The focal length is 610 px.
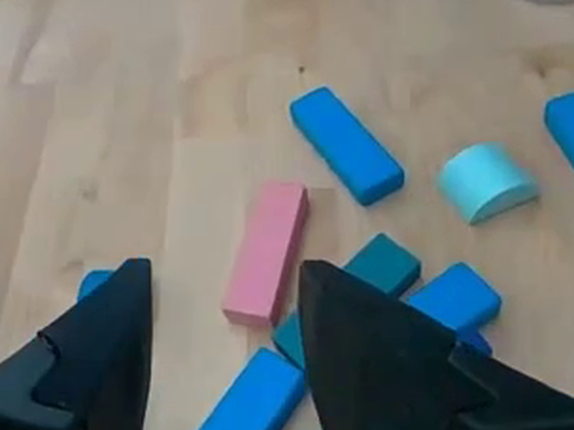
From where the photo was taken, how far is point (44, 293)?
0.327 m

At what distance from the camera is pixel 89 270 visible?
33.0 cm

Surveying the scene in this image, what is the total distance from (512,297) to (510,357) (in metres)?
0.028

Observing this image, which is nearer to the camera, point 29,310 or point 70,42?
point 29,310

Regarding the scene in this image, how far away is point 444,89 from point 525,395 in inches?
12.30

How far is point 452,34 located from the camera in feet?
1.255

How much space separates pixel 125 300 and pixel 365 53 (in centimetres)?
32.9

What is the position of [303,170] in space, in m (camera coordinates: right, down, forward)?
(0.007, -0.025, 0.345)

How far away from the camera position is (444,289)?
28.2 cm

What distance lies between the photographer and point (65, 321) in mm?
75

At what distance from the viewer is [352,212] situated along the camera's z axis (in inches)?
12.84

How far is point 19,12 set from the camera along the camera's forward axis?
48.2 cm

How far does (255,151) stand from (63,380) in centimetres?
30.2

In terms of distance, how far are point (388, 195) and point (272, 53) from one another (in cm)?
13.4

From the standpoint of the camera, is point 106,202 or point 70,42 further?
point 70,42

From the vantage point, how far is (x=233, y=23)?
42.4cm

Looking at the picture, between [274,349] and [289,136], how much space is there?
0.129m

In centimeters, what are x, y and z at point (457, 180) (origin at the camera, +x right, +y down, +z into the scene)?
(8.0, -1.7, 31.3)

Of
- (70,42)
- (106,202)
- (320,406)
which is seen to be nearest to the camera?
(320,406)

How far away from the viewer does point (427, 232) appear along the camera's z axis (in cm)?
31.4

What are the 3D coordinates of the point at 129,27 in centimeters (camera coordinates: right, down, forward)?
(-11.8, -14.2, 44.3)

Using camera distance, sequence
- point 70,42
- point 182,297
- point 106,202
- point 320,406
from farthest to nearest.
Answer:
point 70,42 → point 106,202 → point 182,297 → point 320,406

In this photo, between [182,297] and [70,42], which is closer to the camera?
[182,297]
